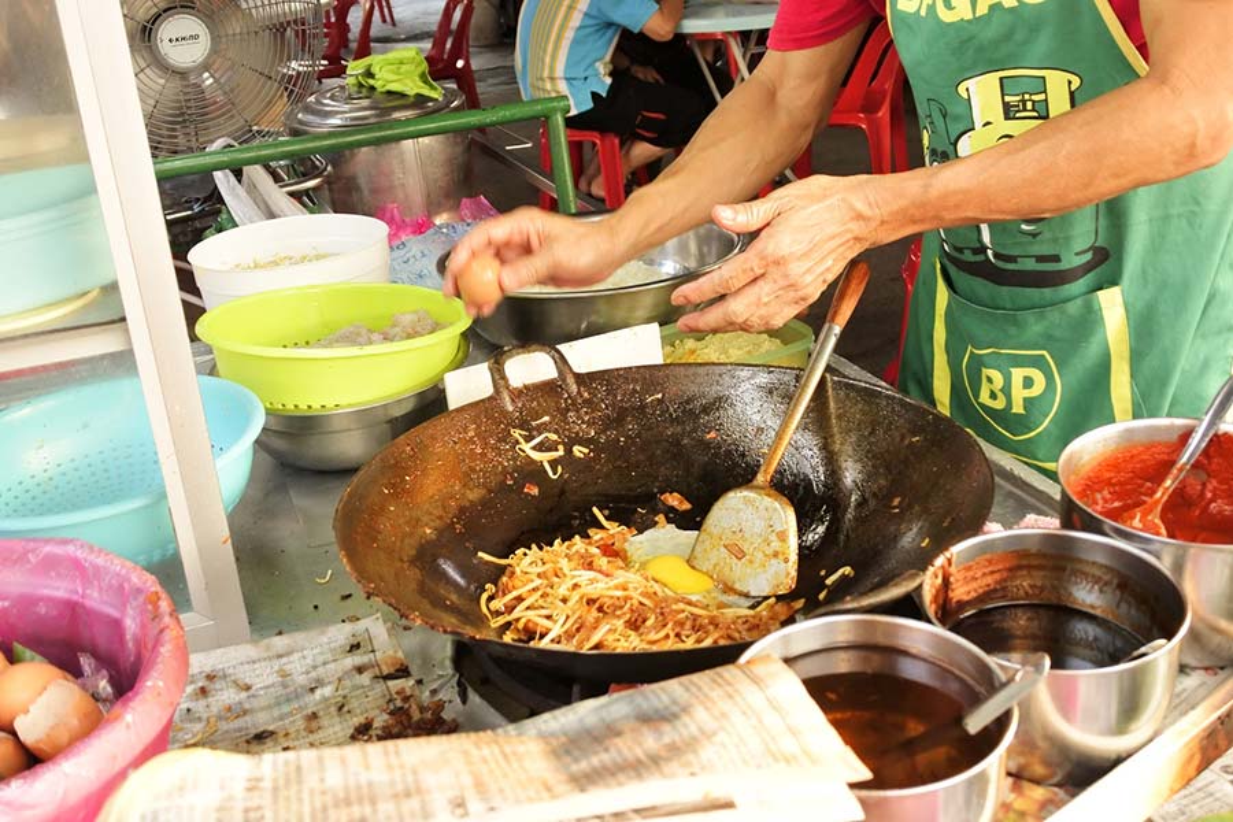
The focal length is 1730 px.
> Measure the stainless steel bowl at <611, 302> to the metal spatula at <758, 508>, straight line.
[A] 0.2 metres
[B] 0.4 metres
[C] 0.7 metres
[D] 0.3 metres
B
> Longest visible extent of the wok at <636, 455>?
[A] 0.3 metres
[B] 0.6 metres
B
> closer one? the stainless steel bowl at <611, 302> / the metal spatula
[A] the metal spatula
[B] the stainless steel bowl
A
> What is the maximum extent of the green plastic colander?
[A] 0.3 metres
[B] 0.5 metres
[C] 0.9 metres
[D] 1.5 metres
A
